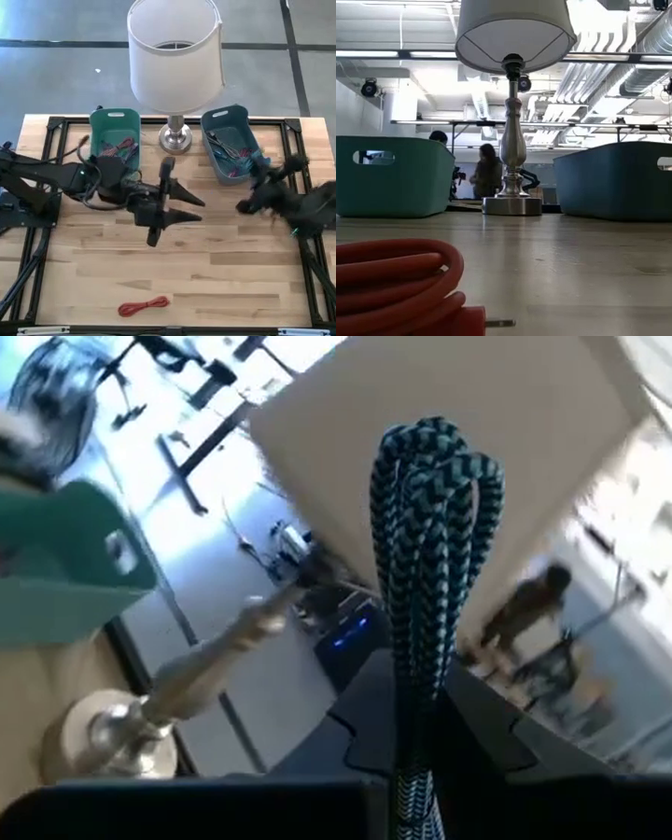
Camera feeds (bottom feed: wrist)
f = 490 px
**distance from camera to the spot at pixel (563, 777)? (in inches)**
Approximately 2.1 inches.

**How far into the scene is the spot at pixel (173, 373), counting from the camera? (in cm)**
Approximately 344.1 centimeters.

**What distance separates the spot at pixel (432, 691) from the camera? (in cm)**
Approximately 8.4 centimeters.

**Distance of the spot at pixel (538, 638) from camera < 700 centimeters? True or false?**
True.

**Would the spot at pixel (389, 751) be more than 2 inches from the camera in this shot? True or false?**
True.

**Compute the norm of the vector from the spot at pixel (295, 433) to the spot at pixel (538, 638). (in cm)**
Approximately 315.0 centimeters.

